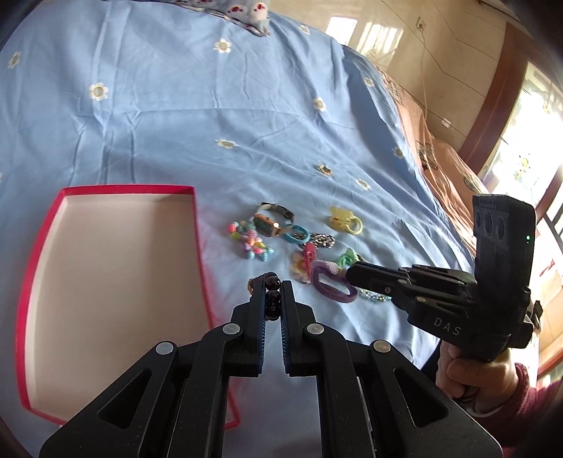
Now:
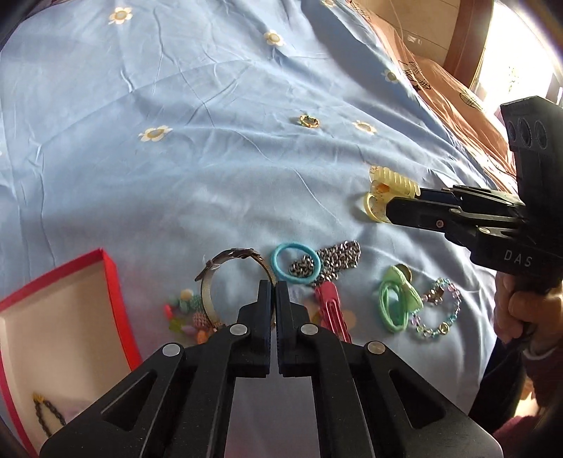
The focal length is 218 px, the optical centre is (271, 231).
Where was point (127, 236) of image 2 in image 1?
[202, 191]
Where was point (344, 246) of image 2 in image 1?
[325, 235]
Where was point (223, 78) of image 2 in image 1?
[277, 124]
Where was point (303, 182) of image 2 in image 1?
[310, 199]
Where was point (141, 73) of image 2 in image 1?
[226, 98]
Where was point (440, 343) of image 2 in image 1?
[378, 306]
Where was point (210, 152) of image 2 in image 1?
[261, 167]
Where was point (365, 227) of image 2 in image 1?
[340, 233]
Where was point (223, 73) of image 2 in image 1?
[279, 120]
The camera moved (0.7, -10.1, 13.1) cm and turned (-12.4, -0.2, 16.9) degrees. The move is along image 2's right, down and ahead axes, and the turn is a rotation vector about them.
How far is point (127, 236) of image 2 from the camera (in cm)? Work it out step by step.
In image 1: (202, 191)
Lens distortion: too large to triangulate
Depth by eye ≈ 17.1 cm
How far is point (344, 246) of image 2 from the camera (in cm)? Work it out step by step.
In image 1: (325, 235)
Lens distortion: small
Corrected for the turn = (325, 235) rotated by (12.4, 0.2, -16.9) degrees = (319, 171)
Shift in y = 171 - 246 = -75 px
Pixels from centre = 171 - 231 = -60 px
Depth = (focal length · move down - pixels from centre · move ahead) / shift = (218 · (-10.1) - (-60) · 13.1) / (-75) = (-2201.8 - (-786)) / (-75) = -1415.8 / (-75) = 18.9 cm
